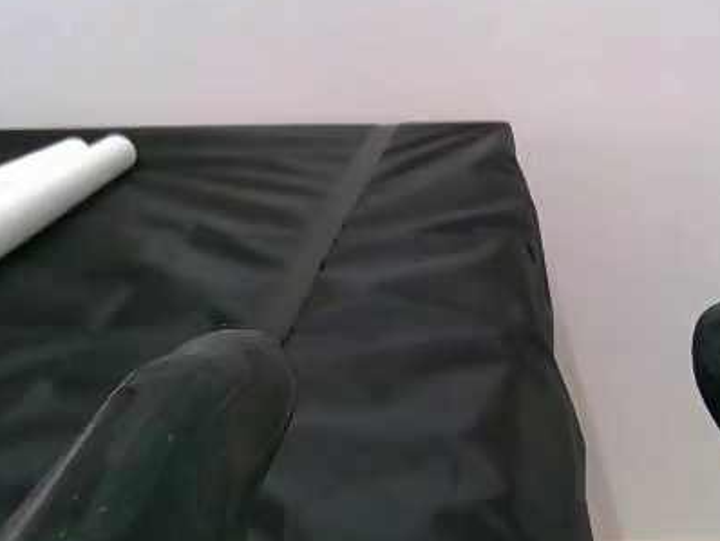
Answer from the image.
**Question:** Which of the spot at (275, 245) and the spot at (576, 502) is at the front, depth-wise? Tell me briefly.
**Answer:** The spot at (576, 502).

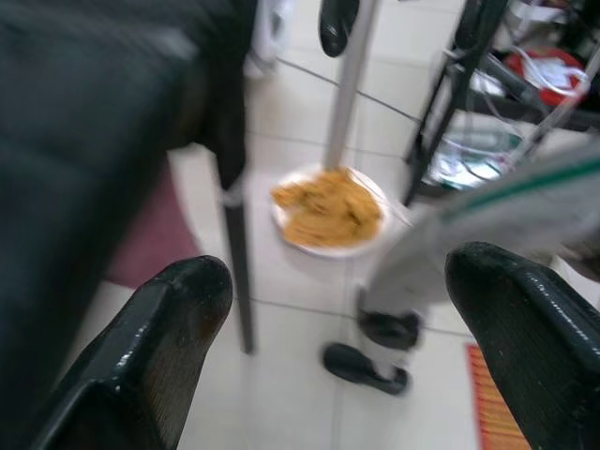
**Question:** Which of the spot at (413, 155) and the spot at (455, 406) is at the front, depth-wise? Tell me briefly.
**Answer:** The spot at (455, 406).

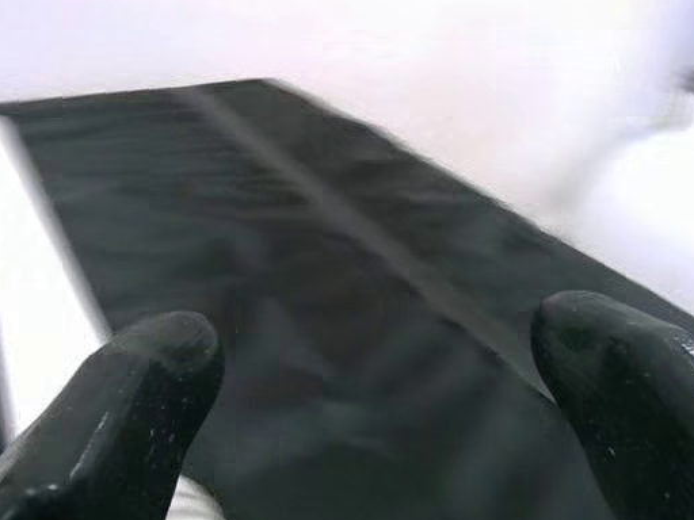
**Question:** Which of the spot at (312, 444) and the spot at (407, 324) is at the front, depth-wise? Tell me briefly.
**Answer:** The spot at (312, 444).

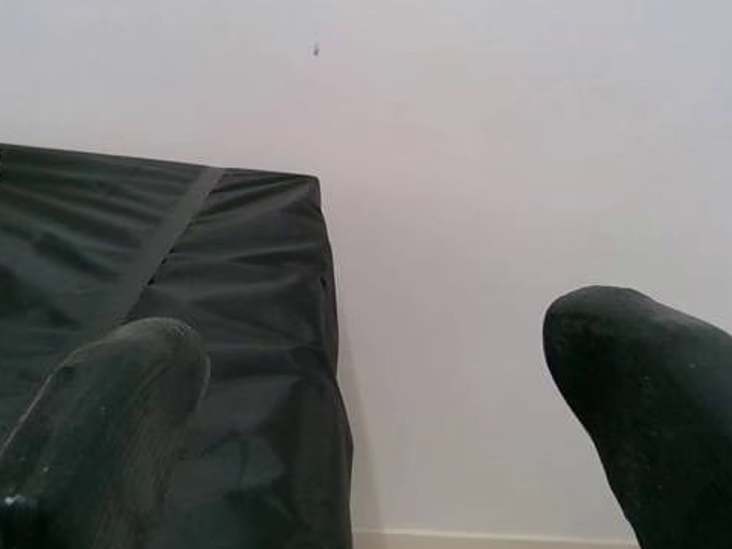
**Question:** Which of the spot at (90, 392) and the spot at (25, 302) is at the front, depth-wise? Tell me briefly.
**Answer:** The spot at (90, 392).

